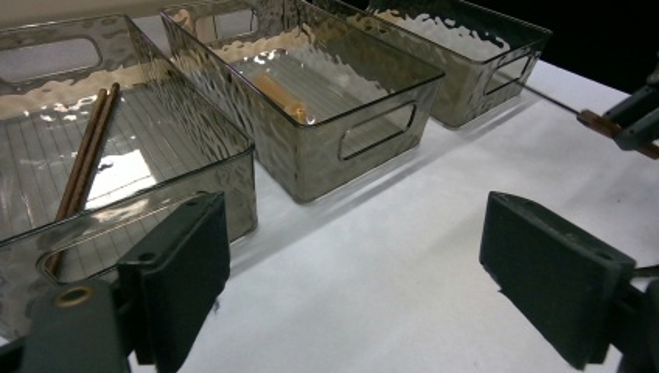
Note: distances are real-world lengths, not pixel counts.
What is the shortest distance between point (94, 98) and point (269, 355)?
1.087ft

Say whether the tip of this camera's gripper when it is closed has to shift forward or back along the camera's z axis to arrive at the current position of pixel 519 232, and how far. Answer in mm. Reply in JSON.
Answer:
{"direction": "back", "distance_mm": 33}

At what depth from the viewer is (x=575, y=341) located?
0.07m

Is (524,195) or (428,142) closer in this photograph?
(524,195)

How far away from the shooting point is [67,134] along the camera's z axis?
12.20 inches

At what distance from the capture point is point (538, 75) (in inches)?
18.70

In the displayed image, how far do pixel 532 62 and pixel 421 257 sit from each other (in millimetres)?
299

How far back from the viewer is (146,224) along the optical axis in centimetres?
24.3

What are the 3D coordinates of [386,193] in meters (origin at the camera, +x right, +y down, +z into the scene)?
(0.048, 0.005, 0.288)

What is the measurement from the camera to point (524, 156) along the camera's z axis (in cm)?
34.0

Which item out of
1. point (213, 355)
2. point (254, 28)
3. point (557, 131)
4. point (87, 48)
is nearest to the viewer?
point (213, 355)

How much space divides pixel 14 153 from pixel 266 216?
0.752 feet

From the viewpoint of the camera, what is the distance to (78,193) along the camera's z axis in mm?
253

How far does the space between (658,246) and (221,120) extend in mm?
348

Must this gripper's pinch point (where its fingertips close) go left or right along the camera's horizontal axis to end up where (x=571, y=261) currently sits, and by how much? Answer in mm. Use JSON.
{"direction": "right", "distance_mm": 39}

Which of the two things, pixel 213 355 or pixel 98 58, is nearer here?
pixel 213 355

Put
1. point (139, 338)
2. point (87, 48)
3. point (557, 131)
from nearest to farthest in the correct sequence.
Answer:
point (139, 338) → point (87, 48) → point (557, 131)

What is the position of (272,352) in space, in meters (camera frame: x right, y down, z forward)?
(-0.032, 0.094, 0.191)

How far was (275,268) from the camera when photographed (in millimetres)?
230

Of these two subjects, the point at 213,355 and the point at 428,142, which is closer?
the point at 213,355

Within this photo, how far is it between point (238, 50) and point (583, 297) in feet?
1.47

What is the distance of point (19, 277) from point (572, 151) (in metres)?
0.45

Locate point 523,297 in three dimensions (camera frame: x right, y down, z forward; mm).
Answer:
(47, 27, 81)

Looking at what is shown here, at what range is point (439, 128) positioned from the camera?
36.4cm

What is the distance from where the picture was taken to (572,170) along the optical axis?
329 millimetres

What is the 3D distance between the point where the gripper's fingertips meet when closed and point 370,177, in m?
0.19

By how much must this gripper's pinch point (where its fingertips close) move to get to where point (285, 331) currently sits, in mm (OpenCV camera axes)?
(-36, 78, 86)
